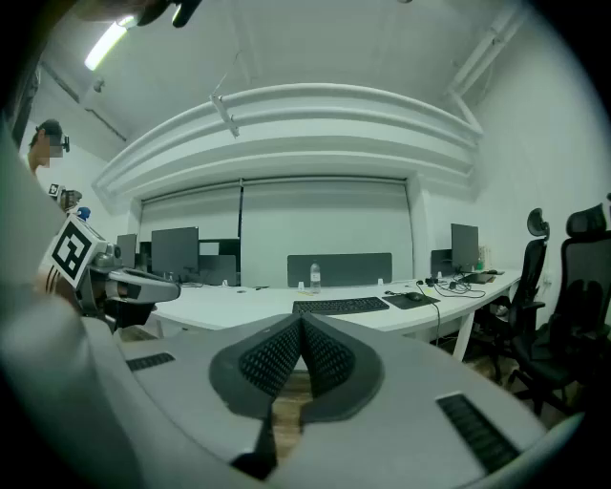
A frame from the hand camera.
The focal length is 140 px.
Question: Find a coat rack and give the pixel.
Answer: Not visible

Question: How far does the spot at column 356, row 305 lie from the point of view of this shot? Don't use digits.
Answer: Sixty-three centimetres

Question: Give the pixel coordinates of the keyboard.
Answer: column 340, row 307

